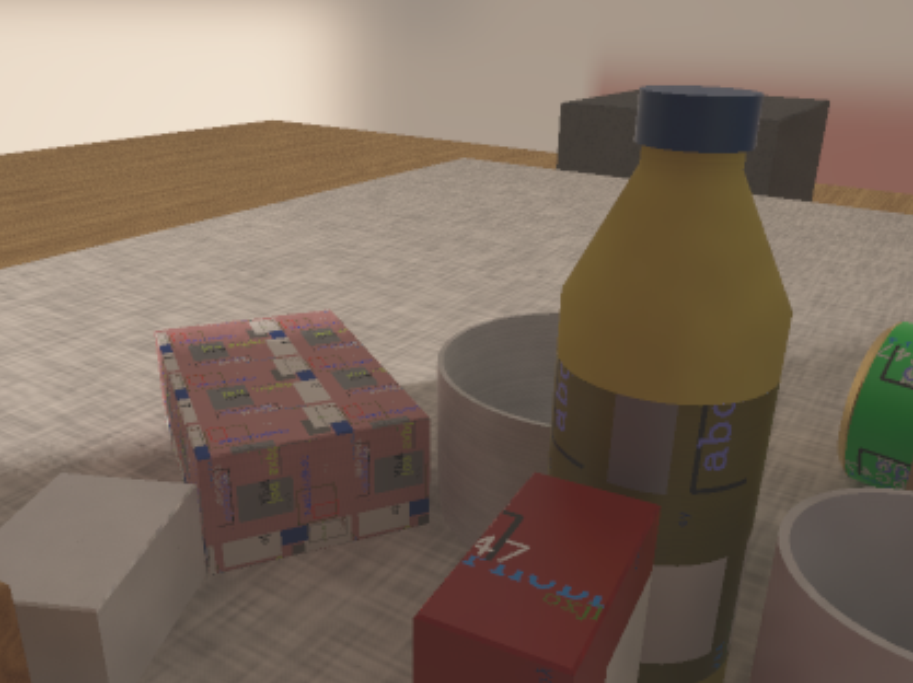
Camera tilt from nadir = 68 deg
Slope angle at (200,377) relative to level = 0 deg
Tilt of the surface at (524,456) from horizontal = 90 deg
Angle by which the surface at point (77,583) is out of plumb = 90 deg
